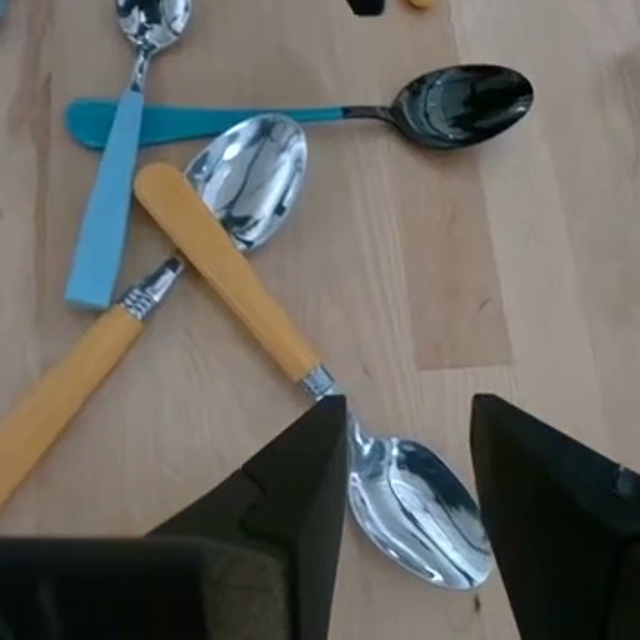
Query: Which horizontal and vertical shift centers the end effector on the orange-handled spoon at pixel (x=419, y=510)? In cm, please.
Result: 1.3 cm to the right, 8.0 cm down.
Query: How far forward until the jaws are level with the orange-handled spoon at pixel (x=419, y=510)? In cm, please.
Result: 7.3 cm.
